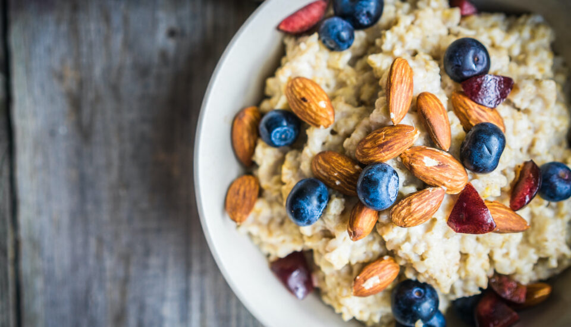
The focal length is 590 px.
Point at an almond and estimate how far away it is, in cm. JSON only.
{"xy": [399, 89], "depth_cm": 19.0}
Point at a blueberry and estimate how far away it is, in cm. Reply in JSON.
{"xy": [482, 148], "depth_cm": 18.5}
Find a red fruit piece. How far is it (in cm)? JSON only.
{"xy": [488, 89], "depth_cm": 19.6}
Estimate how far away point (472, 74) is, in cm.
19.6
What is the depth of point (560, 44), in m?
0.216
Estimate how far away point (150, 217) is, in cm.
25.7
